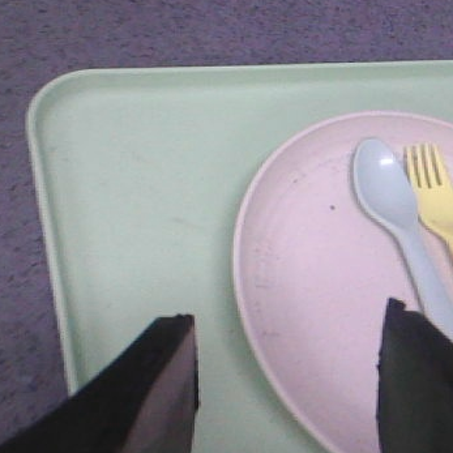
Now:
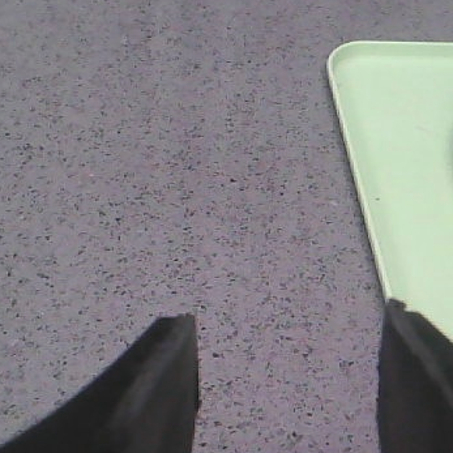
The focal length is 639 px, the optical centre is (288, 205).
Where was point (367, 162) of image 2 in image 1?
[89, 304]
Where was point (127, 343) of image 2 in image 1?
out of view
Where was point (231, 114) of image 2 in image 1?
out of view
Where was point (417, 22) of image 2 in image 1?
[182, 18]
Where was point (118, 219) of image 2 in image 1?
out of view
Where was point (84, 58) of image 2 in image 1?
out of view
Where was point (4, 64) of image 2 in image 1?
out of view
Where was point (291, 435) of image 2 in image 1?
out of view
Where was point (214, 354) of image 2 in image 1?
out of view
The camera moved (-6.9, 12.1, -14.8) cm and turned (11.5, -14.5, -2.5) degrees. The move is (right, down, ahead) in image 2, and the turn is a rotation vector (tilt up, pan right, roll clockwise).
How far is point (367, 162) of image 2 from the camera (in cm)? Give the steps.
Same point in image 1: (89, 304)
Lens distortion: small
Without the rotation = (89, 304) rotated by (-11.5, 14.5, 2.5) degrees = (245, 428)
Parallax in y = 428 − 162 = 266 px
Pixels from centre = 428 − 205 = 223 px
Depth = (focal length × move down − pixels from centre × move ahead) ÷ parallax = (639 × 12.1 − 223 × (-14.8)) ÷ 266 = (7731.9 − (-3300.4)) ÷ 266 = 11032.3 ÷ 266 = 41.5 cm
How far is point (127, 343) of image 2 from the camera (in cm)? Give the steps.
Same point in image 1: out of view, so can't triangulate
Depth by eye ≈ 31.3 cm
